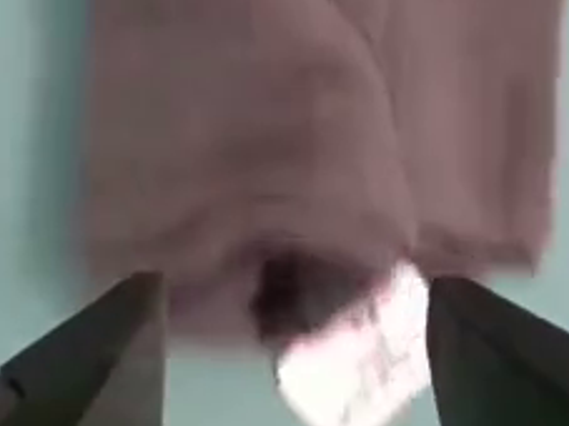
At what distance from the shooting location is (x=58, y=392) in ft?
0.22

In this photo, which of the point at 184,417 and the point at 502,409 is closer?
the point at 502,409

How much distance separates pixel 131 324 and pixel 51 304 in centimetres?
12.3

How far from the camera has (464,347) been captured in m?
0.09

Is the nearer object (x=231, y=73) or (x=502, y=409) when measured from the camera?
(x=502, y=409)

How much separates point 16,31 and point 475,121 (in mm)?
146

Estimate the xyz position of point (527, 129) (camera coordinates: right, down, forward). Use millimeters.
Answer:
(80, -28, 273)

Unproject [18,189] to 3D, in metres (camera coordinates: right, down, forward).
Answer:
(-0.066, -0.006, 0.194)

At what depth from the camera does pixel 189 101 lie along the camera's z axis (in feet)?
0.67

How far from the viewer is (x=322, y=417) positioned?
0.24m

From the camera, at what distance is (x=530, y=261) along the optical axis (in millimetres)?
279

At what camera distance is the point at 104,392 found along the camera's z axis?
0.07 m

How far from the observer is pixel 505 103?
10.52 inches

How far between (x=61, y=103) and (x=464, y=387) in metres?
0.14

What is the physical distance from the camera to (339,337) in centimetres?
23.8

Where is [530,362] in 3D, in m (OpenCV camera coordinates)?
(0.023, 0.014, 0.080)

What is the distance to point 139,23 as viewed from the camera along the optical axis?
0.20m

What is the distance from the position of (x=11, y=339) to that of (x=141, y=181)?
0.05 m

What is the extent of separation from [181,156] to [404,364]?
98 mm

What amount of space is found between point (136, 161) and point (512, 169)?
0.13 m
